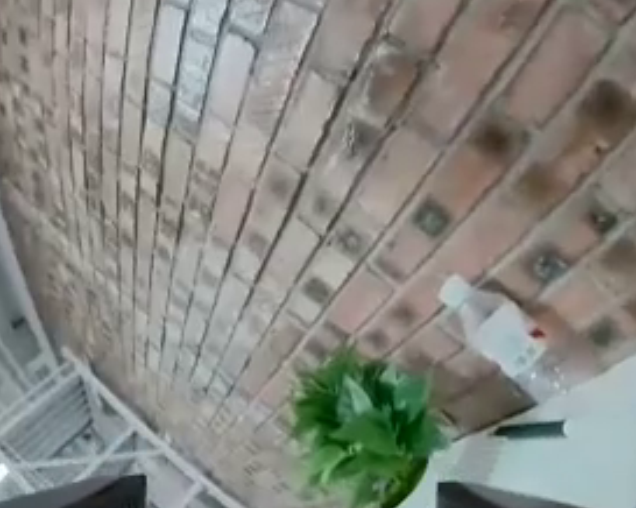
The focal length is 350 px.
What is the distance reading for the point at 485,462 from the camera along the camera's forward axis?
39.4cm

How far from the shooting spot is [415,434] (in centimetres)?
35.1

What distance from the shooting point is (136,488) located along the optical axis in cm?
6.8

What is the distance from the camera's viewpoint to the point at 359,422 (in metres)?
0.35

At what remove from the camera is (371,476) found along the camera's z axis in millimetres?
347

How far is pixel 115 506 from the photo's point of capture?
0.06 metres

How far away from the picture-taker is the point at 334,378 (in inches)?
15.87

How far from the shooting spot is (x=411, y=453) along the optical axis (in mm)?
346
